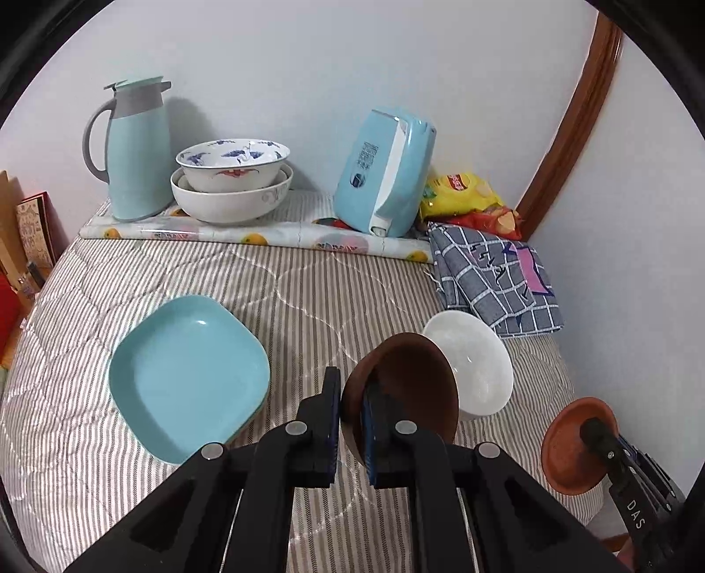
What distance is the spot at pixel (x=437, y=93) from the camera at in centimetres? Reply in plain English.
=> The depth of the spot at pixel (x=437, y=93) is 37.3 centimetres.
depth from camera for the spot at pixel (x=367, y=536)
Give it in centimetres. Reply in plain English.
=> Along the camera's viewing axis, the spot at pixel (x=367, y=536) is 17.4 centimetres out.
Looking at this photo, is the spot at pixel (x=428, y=359) farther from the camera than the spot at pixel (x=483, y=450)?
=> Yes
Let me know the depth of the spot at pixel (x=505, y=360). Give it in centimetres. Reply in plain English.
=> The distance from the camera to the spot at pixel (x=505, y=360) is 26.9 centimetres.
What's the camera depth reading for the spot at pixel (x=202, y=428) in centimetres? Reply in plain English.
=> From the lens, the spot at pixel (x=202, y=428) is about 19.6 centimetres away.
